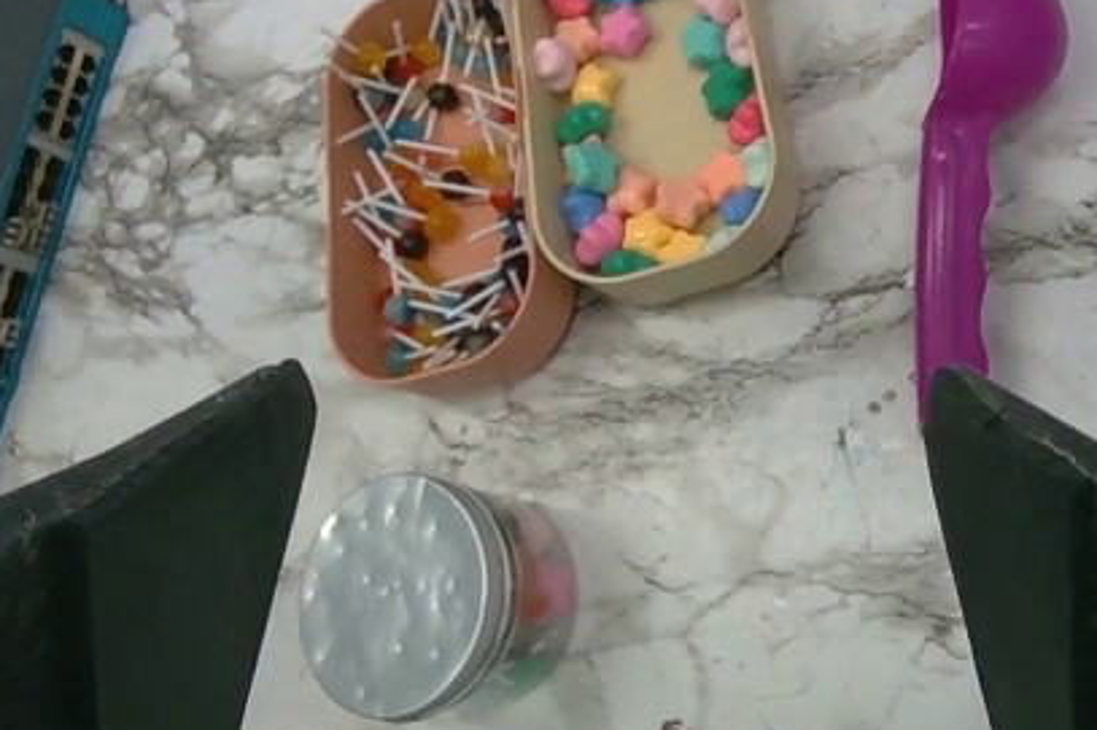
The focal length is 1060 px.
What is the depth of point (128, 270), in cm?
57.3
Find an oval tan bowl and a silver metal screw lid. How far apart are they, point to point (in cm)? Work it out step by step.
Oval tan bowl: pixel (664, 130), depth ≈ 45.3 cm
Silver metal screw lid: pixel (408, 572), depth ≈ 36.7 cm
Difference across the image ≈ 18.7 cm
Depth difference = 45.3 - 36.7 = 8.6 cm
Straight-line distance = √(difference across the image² + depth difference²) = √(18.7² + 8.6²) = 20.6 cm
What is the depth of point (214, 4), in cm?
61.3
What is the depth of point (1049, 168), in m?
0.387
